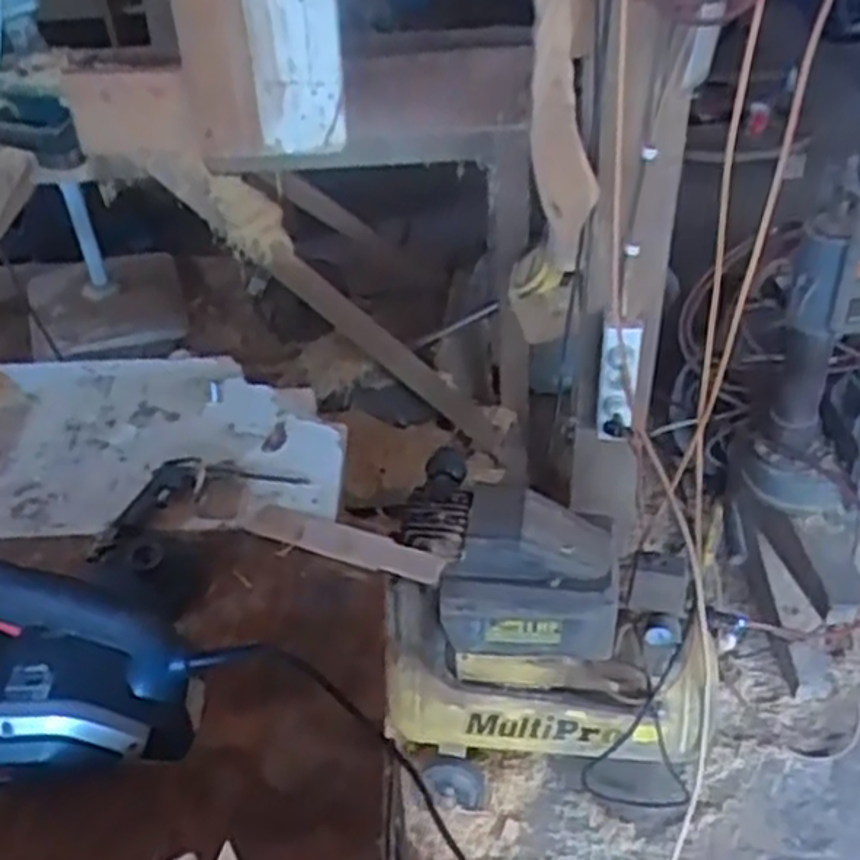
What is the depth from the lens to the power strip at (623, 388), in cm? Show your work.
Edge pixels: (624, 325), (614, 440)
Real size parallel to the image plane ~ 18.8 cm
Size in the image = sqrt((624 - 614)**2 + (440 - 325)**2) = 115 px
Focal length ~ 980 px
Depth = focal length * real size / size in the image = 980 * 18.8 / 115 = 160.2 cm
